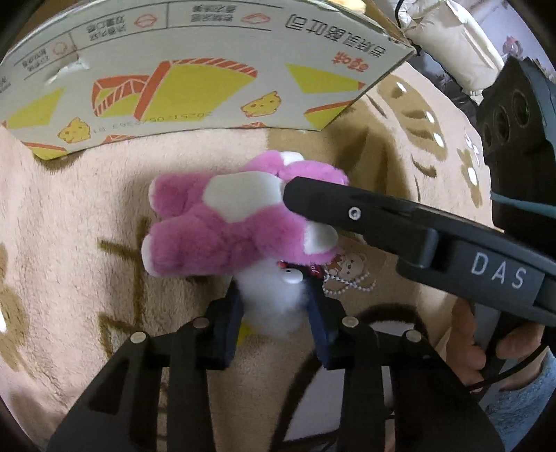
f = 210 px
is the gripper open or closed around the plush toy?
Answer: closed around it
Please tell me the depth of the point @ (222,222) as seen from the camera. Answer in cm.
Answer: 9.4
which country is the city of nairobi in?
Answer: nairobi is in kenya.
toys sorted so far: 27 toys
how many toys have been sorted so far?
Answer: 27 toys have been sorted so far.
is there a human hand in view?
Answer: yes, there's a hand on the right side of the photo.
What distance is pixel (154,311) from the camera at? Answer in cm.
Answer: 10.7
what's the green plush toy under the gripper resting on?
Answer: the toy is pink and white, not green
